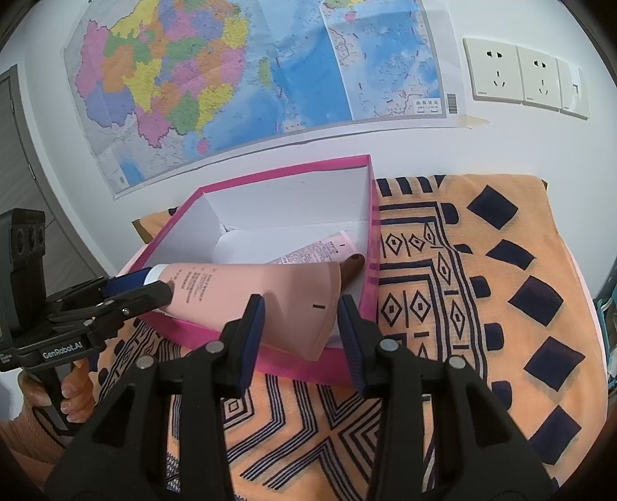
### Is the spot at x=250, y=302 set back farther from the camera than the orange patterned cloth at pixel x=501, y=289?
No.

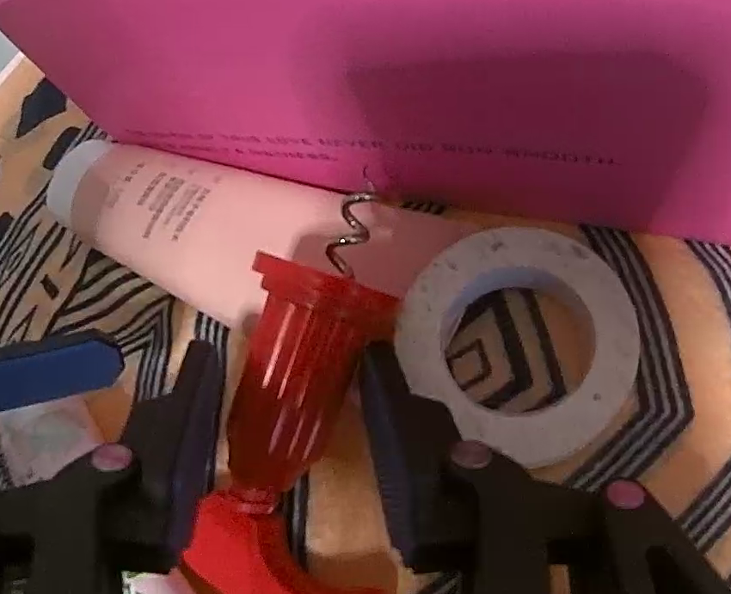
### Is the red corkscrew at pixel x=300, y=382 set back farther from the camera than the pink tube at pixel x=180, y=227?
No.

